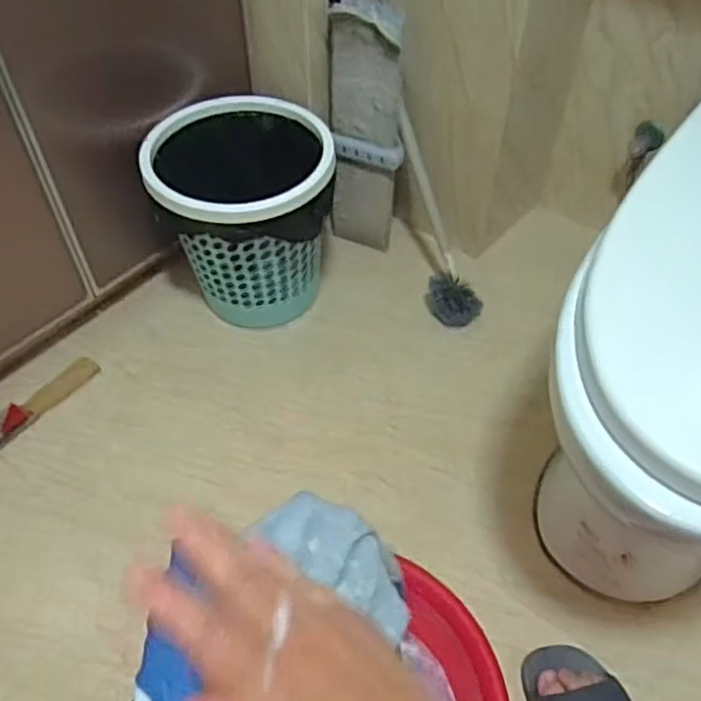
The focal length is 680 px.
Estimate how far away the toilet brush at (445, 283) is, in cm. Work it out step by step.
Edge pixels: (399, 104), (480, 314)
Actual size across the view ≈ 37.0 cm
Apparent size = √((480 - 399)² + (314 - 104)²) = 225 px
Distance = focal length × actual size / apparent size = 680 × 37.0 / 225 = 111.8 cm
